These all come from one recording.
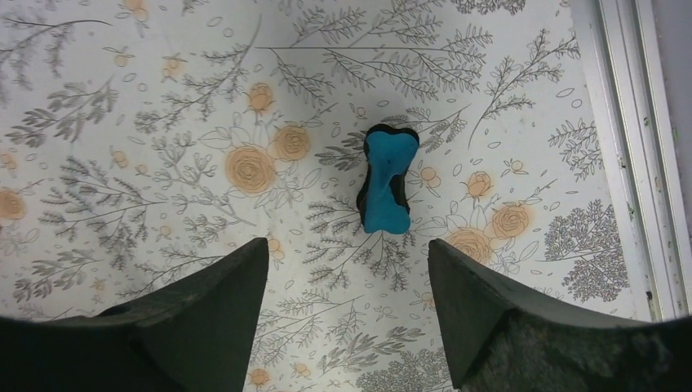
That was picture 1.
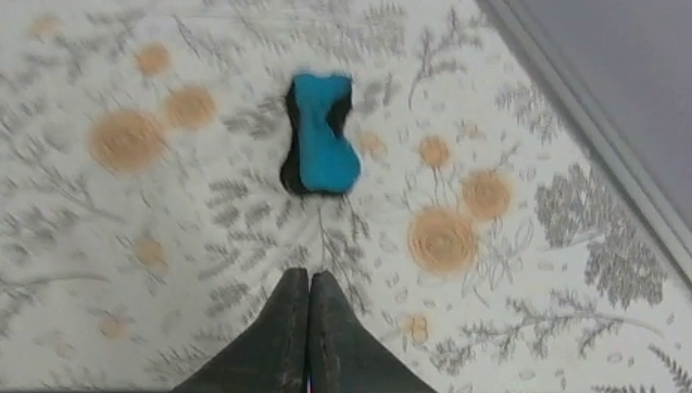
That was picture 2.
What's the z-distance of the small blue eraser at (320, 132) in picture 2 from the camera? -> Looks like 0.343 metres.
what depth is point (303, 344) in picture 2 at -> Point (303, 344) in picture 2 sits about 0.099 metres away.
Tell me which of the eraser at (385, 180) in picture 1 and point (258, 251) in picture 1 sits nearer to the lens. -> Point (258, 251) in picture 1 is the nearer one.
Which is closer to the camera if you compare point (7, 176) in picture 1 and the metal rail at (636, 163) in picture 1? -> The metal rail at (636, 163) in picture 1 is nearer the lens.
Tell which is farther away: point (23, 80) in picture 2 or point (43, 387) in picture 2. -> Point (23, 80) in picture 2, I'd say.
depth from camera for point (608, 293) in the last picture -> The depth is 0.363 metres.
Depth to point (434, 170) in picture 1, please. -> Approximately 0.261 metres.
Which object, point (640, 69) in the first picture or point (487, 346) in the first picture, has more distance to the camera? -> I think point (640, 69) in the first picture.
